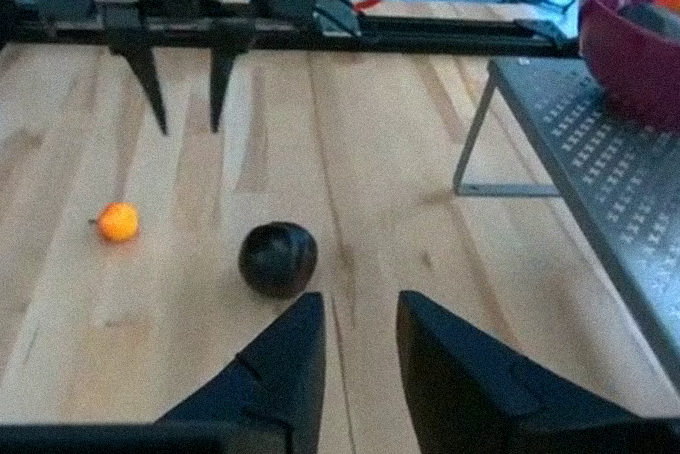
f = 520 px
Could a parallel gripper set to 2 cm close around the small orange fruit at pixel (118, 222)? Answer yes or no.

No.

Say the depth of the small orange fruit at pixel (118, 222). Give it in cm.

Depth: 42 cm.

